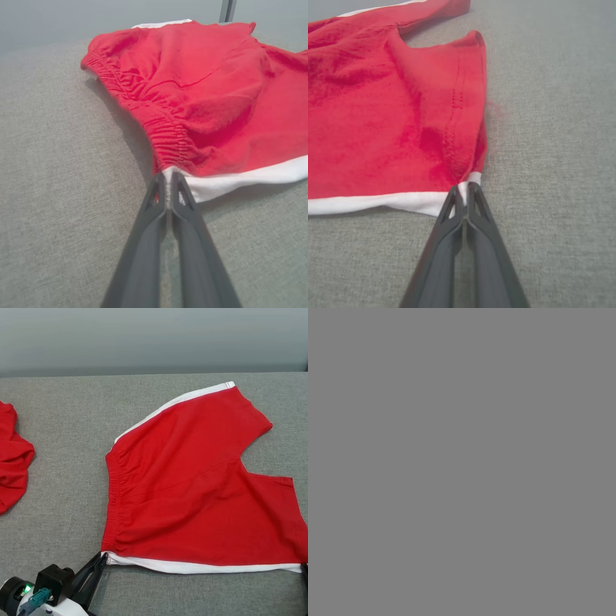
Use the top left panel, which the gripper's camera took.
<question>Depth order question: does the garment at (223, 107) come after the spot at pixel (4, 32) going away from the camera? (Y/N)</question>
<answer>N</answer>
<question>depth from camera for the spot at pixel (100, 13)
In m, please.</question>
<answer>That's 0.595 metres.</answer>
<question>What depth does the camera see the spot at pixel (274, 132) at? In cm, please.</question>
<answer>17.4 centimetres.</answer>
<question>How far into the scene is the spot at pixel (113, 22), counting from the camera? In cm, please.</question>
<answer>Around 62.2 centimetres.</answer>
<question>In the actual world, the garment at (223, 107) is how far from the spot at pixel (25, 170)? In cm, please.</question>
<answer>About 14.9 centimetres, straight-line.</answer>
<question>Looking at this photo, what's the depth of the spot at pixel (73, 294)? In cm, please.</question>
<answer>Somewhere near 10.8 centimetres.</answer>
